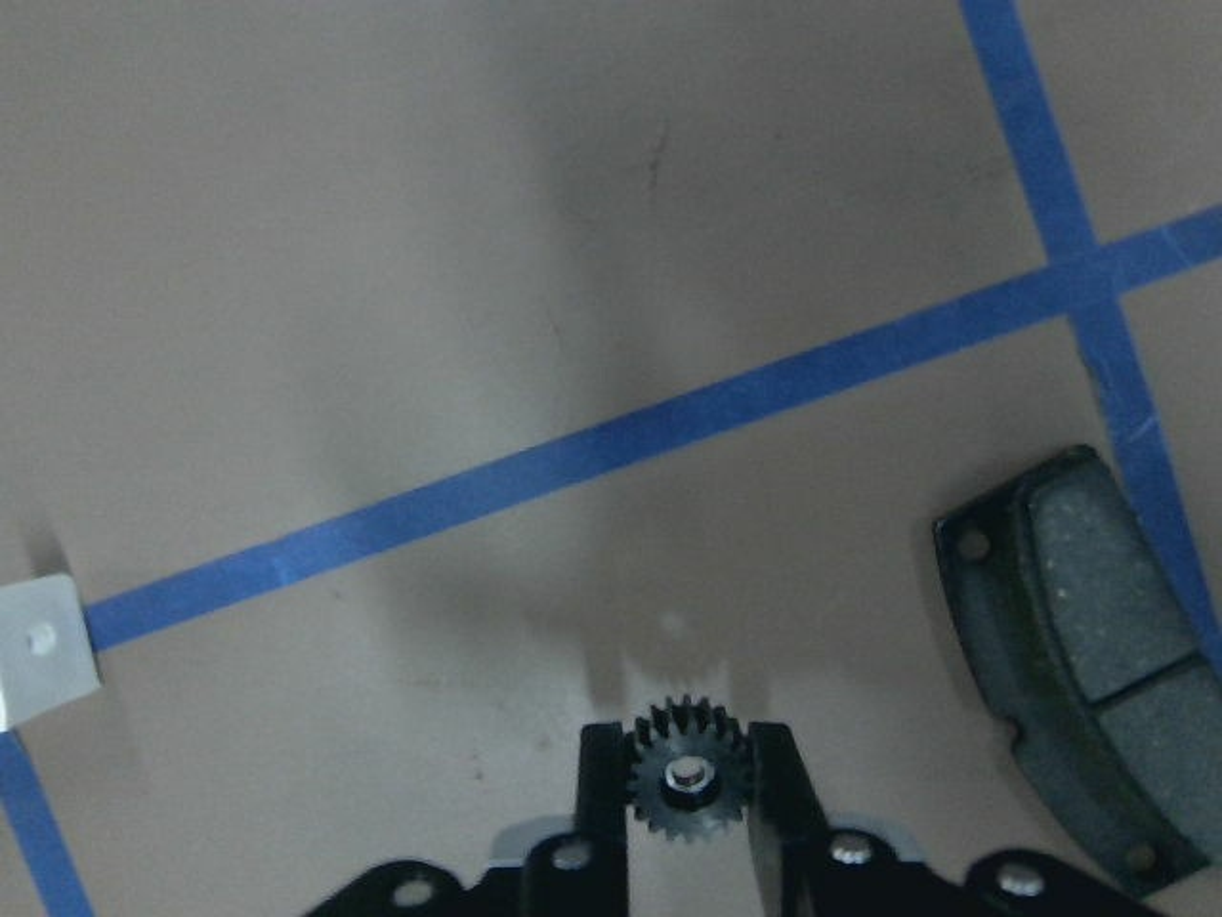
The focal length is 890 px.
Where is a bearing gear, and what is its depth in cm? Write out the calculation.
Position in the image: (690, 774)
Endpoints: (689, 696), (689, 839)
Size in the image = 839 - 696 = 143 px
Physical size ≈ 2.4 cm
Distance = focal length · physical size / size in the image = 890 · 2.4 / 143 = 14.9 cm
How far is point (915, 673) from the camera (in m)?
0.18
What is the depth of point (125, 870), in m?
0.19
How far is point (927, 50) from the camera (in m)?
0.17
